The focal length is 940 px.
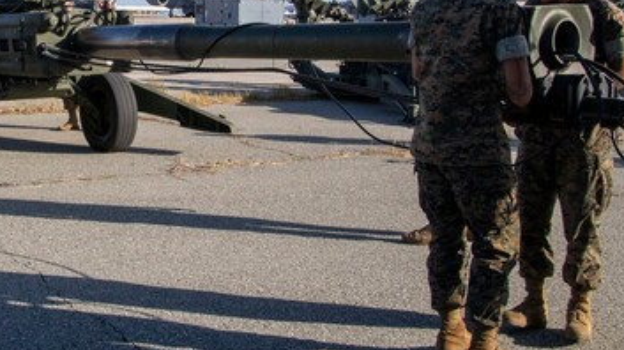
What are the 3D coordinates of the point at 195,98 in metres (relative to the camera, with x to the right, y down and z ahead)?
(-1.83, -1.21, 14.70)

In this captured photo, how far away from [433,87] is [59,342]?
6.36 ft

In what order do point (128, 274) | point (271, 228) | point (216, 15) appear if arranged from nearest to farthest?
point (128, 274) → point (271, 228) → point (216, 15)

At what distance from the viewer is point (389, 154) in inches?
380

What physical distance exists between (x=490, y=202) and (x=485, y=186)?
67mm

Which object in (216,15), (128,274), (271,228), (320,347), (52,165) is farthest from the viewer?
(216,15)

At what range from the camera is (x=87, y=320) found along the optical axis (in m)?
4.37

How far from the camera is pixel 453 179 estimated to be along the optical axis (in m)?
3.76

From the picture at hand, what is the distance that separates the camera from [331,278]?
205 inches

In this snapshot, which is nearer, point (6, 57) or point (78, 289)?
point (78, 289)

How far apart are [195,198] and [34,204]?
1207 mm

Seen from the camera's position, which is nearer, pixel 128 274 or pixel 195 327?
pixel 195 327

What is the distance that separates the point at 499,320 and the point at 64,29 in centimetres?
582

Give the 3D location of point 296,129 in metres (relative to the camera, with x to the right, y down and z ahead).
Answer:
(-0.19, -0.55, 11.45)

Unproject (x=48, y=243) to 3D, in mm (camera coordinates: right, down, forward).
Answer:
(-1626, 423, 5746)

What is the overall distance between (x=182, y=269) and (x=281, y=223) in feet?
4.32

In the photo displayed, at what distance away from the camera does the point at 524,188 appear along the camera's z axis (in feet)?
14.4

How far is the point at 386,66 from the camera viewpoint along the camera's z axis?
574 inches

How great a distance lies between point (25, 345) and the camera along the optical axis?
4.01 meters

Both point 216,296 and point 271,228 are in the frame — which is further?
point 271,228

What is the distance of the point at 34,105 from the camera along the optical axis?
13328 millimetres

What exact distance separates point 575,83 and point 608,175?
0.70 metres

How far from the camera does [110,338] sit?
4.15 metres
